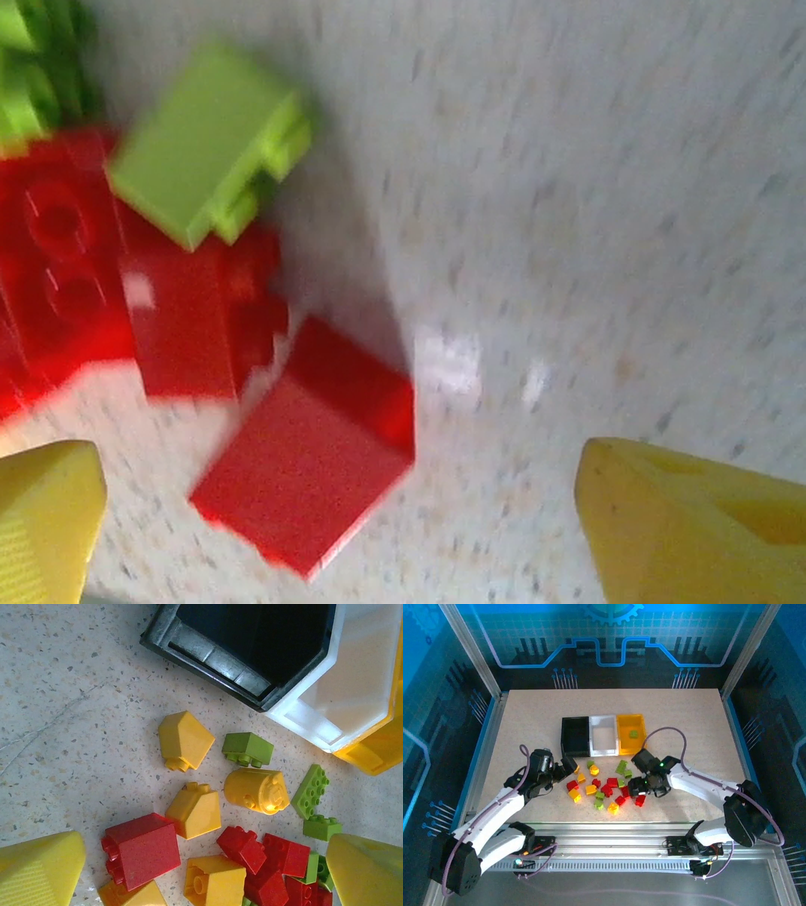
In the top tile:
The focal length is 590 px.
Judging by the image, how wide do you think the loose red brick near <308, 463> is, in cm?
about 3.1 centimetres
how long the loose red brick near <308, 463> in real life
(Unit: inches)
about 1.9 inches
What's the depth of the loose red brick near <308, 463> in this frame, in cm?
about 11.5 centimetres
